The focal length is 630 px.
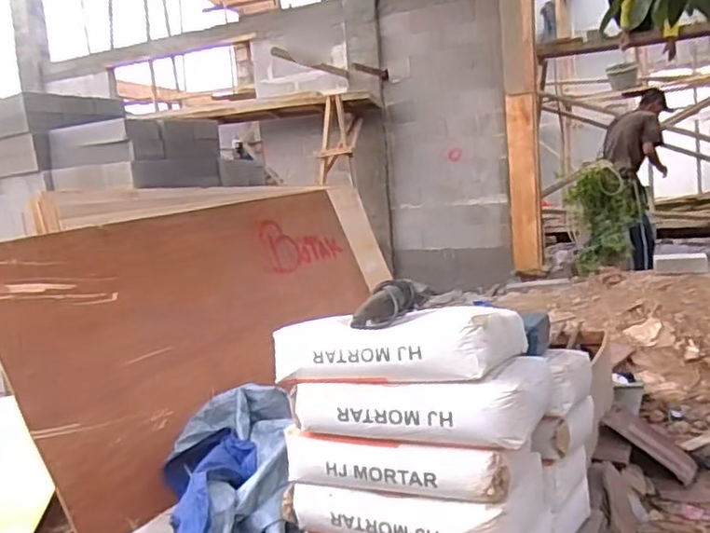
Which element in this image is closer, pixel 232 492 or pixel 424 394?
pixel 424 394

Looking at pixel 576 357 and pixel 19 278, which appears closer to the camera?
pixel 576 357

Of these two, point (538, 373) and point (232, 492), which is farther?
point (232, 492)

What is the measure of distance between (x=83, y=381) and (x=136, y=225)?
61.2cm

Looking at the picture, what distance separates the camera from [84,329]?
2.22 m

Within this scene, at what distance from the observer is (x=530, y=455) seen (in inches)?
56.41

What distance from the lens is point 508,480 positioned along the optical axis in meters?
1.24

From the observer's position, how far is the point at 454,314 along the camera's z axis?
1256 mm

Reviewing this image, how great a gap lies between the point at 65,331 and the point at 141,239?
1.487 feet

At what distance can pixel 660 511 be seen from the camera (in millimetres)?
1962

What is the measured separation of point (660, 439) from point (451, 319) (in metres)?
1.39

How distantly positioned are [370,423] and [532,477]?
400mm

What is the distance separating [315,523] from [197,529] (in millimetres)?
273

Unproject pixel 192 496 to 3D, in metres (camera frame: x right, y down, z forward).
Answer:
(-0.399, 0.563, 1.540)

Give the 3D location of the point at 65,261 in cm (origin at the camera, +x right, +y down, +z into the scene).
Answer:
(-101.0, -1.8, 219.2)

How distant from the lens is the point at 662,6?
71.86 inches

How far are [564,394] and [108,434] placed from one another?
5.132 feet

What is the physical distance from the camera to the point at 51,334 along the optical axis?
2.13m

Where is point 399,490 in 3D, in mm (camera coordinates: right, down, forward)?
(93, 470, 1316)

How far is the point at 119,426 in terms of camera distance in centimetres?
224.1

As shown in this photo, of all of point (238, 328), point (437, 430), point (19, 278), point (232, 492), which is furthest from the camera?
point (238, 328)

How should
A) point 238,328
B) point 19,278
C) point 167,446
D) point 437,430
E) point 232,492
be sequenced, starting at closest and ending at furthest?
point 437,430 → point 232,492 → point 19,278 → point 167,446 → point 238,328

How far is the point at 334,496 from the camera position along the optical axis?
140.5cm
